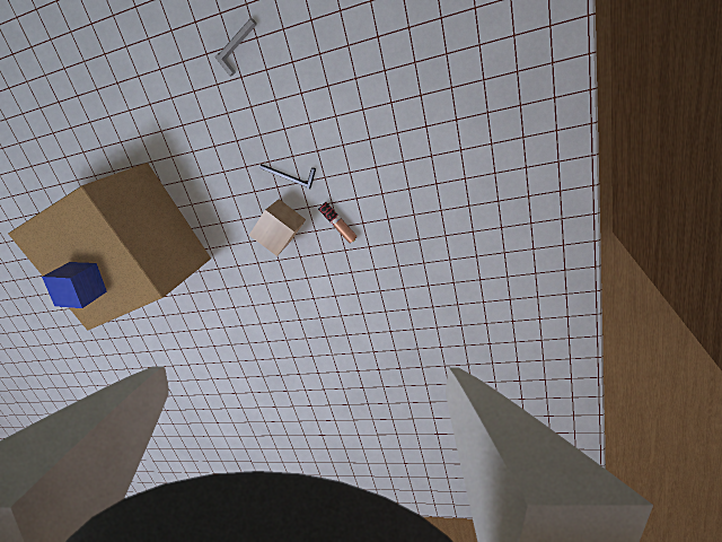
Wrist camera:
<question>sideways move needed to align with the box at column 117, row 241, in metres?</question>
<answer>0.190 m to the left.</answer>
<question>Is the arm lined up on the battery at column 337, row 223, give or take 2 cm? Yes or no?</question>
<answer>No.</answer>
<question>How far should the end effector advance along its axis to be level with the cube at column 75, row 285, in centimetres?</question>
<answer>Around 24.9 cm to go.</answer>
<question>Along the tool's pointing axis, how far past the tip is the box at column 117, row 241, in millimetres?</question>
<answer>About 266 mm.</answer>
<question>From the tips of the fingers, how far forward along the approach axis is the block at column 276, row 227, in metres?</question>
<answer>About 0.288 m.</answer>
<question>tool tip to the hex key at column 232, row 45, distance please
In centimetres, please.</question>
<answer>Close to 33.7 cm.</answer>
